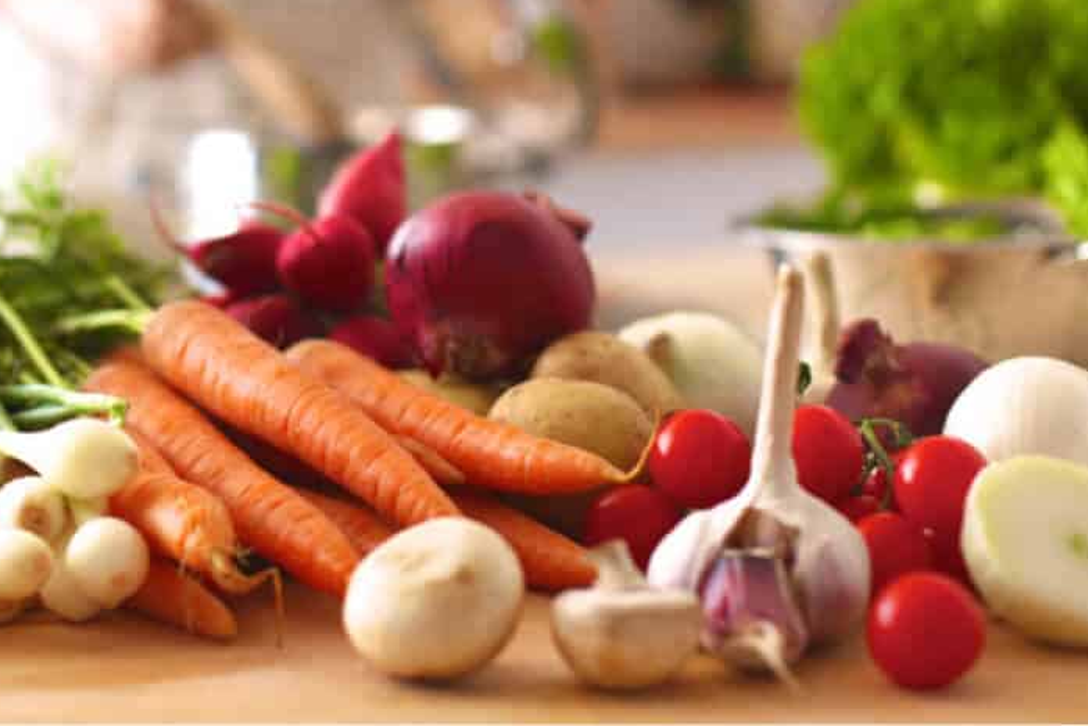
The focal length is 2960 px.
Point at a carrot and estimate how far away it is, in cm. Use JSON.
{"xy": [456, 428], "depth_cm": 115.5}
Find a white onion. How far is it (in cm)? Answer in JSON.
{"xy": [1045, 416], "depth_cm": 113.0}
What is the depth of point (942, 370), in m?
1.21
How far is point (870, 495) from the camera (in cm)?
112.1
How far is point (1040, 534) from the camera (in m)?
1.04
